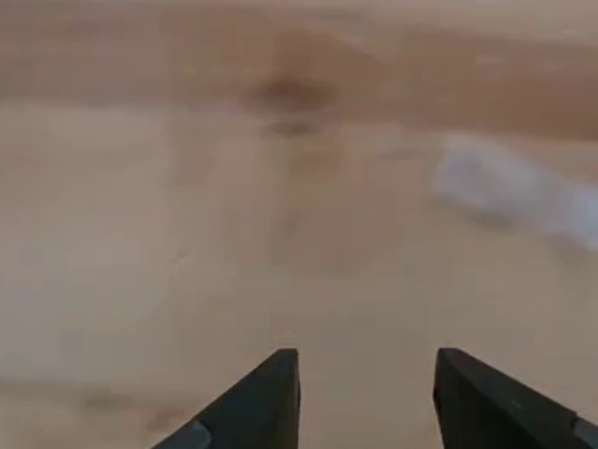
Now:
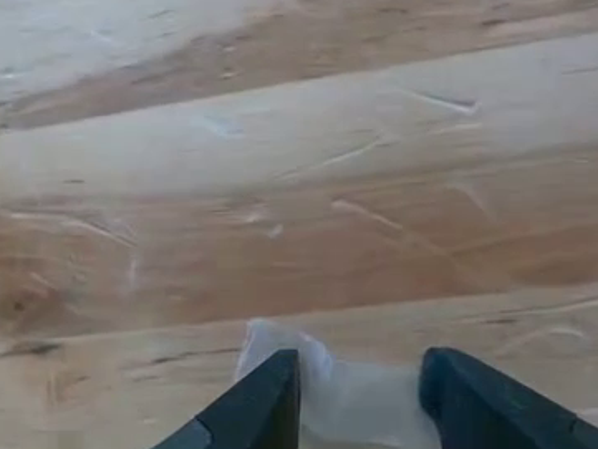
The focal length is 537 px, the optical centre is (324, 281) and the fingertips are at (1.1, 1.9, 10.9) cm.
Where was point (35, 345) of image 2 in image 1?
[291, 127]
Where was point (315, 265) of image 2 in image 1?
[519, 102]
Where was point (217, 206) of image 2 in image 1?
[464, 46]
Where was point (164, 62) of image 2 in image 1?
out of view
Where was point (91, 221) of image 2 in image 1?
[368, 38]
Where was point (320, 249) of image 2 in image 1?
[526, 91]
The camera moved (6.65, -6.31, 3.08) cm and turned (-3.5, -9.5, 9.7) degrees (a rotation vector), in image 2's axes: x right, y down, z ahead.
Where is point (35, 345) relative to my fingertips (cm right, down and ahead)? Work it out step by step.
In image 1: (291, 127)
Lens distortion: small
With the camera's turn undone = (291, 127) rotated by (3.5, 9.5, -9.7) degrees = (351, 91)
Disparity in x = 351 − 35 = 316 px
Pixels from centre = 351 − 324 = 27 px
Depth = (focal length × move right − pixels from centre × move ahead) / disparity = (537 × 6.65 − 27 × 3.08) / 316 = (3571.05 − 83.16) / 316 = 3487.89 / 316 = 11.0 cm
Right of the camera = (x − centre x) × depth / focal length = (35 − 324) × 11.0 / 537 = -5.9 cm
Down from the camera = (y − centre y) × depth / focal length = (345 − 281) × 11.0 / 537 = 1.3 cm
Offset = (right, down, depth) − fingertips = (-5.9, 1.3, 11.0) − (1.1, 1.9, 10.9) = (-7.0, -0.6, 0.1) cm
Would the fingertips close on that exact spot? no
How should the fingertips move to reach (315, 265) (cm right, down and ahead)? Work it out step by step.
In image 1: (519, 102)
Lens distortion: small
With the camera's turn undone = (519, 102) rotated by (3.5, 9.5, -9.7) degrees = (593, 8)
Disparity in x = 593 − 315 = 278 px
Pixels from centre = 593 − 324 = 269 px
Depth = (focal length × move right − pixels from centre × move ahead) / disparity = (537 × 6.65 − 269 × 3.08) / 278 = (3571.05 − 828.52) / 278 = 2742.53 / 278 = 9.9 cm
Right of the camera = (x − centre x) × depth / focal length = (315 − 324) × 9.9 / 537 = -0.2 cm
Down from the camera = (y − centre y) × depth / focal length = (265 − 281) × 9.9 / 537 = -0.3 cm
Offset = (right, down, depth) − fingertips = (-0.2, -0.3, 9.9) − (1.1, 1.9, 10.9) = (-1.3, -2.2, -1.0) cm
Would the fingertips close on that exact spot? no
